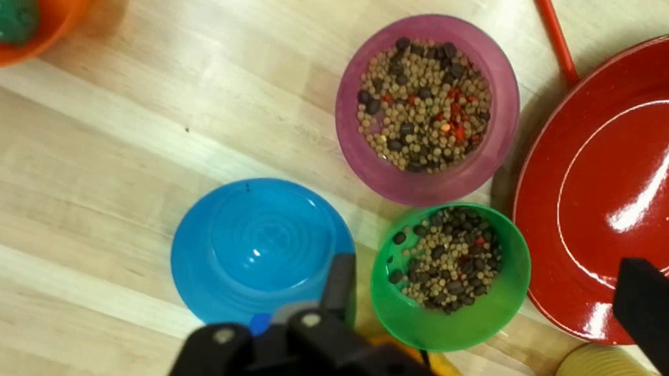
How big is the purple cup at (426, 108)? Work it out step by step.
Real span ≈ 12.2 cm
Edge pixels: (383, 196), (470, 23)
Span in the image = √((470 − 383)² + (196 − 23)²) = 194 px
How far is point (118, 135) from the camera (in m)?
0.317
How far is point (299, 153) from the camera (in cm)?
34.0
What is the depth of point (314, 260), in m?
0.366
